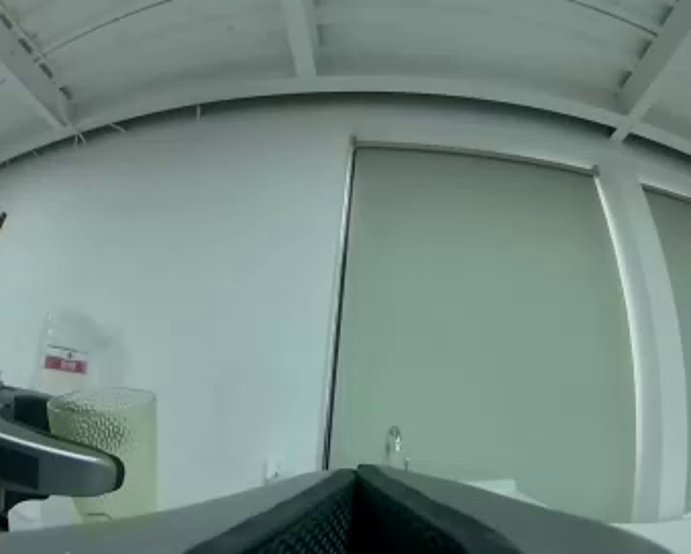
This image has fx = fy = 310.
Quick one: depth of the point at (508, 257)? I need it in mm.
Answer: about 1429 mm
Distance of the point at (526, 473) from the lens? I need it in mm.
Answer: about 1008 mm
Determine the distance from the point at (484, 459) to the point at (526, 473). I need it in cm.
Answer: about 21.1 cm
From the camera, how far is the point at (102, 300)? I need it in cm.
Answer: about 134.5 cm
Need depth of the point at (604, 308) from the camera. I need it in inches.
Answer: about 50.2 in
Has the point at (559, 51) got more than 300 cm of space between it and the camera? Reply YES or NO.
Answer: NO
